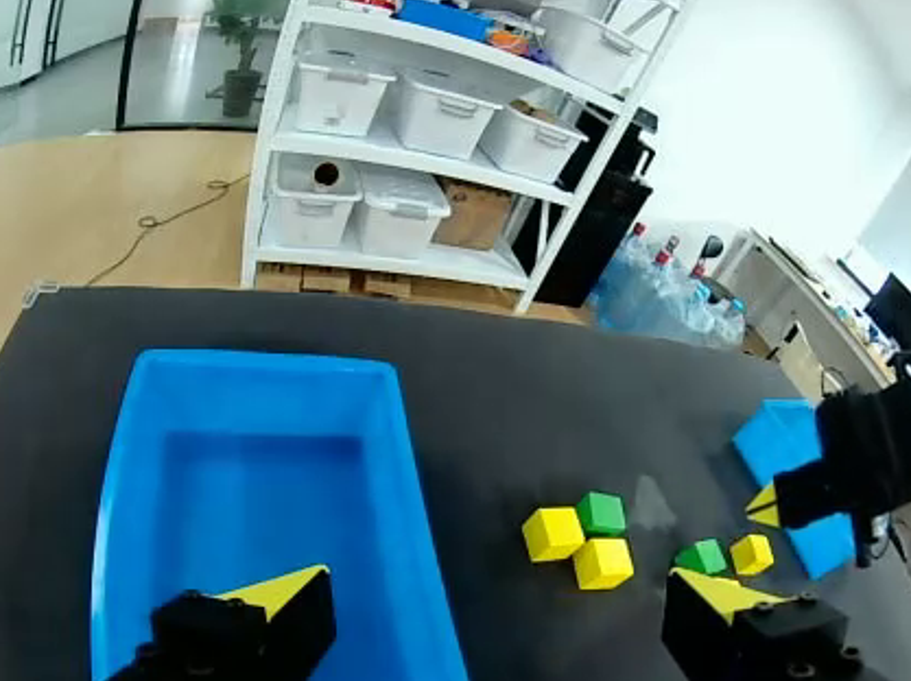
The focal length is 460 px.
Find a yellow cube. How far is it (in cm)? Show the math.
Position in the image: (551, 529)
Endpoints: (526, 537), (580, 530)
Span in pixels = √((580 − 526)² + (537 − 530)²) = 54 px
True span ≈ 3.9 cm
Distance = focal length × true span ÷ span in pixels = 460 × 3.9 ÷ 54 = 33.2 cm
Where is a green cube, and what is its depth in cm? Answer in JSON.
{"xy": [599, 511], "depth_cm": 34.2}
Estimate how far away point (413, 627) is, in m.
0.224
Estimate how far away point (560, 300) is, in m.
2.008
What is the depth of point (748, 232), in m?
2.473
